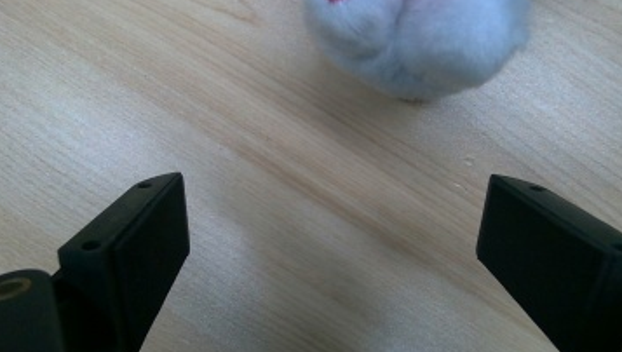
| closer: the spot at pixel (150, 13) or the spot at pixel (135, 215) | the spot at pixel (135, 215) |
| the spot at pixel (182, 51) observed depth | 129 mm |
| the spot at pixel (253, 236) depth value | 132 mm |
| Euclidean the spot at pixel (598, 114)–the spot at pixel (253, 236) | 122 mm |
